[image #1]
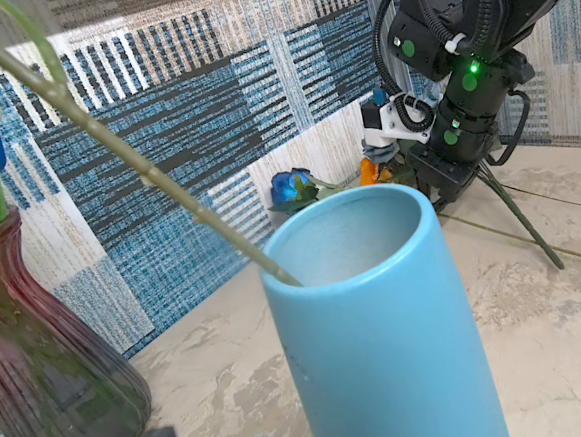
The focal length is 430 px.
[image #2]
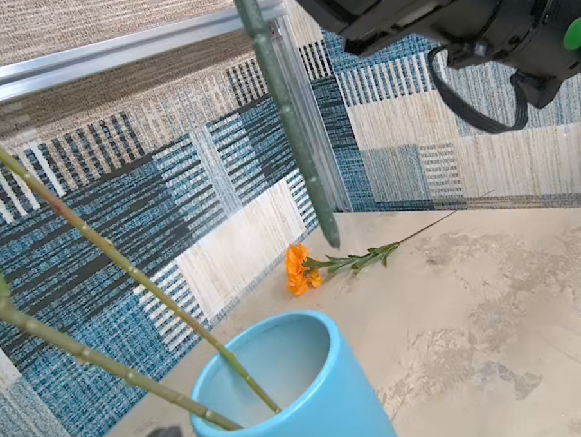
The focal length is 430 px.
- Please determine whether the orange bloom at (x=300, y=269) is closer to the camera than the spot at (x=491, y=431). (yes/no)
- No.
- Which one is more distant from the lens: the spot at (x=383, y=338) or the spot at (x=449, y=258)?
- The spot at (x=449, y=258).
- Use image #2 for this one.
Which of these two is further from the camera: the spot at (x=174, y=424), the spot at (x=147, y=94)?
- The spot at (x=147, y=94).
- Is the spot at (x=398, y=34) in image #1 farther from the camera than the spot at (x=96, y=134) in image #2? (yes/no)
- No.
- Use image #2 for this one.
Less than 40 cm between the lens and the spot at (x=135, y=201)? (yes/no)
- No.
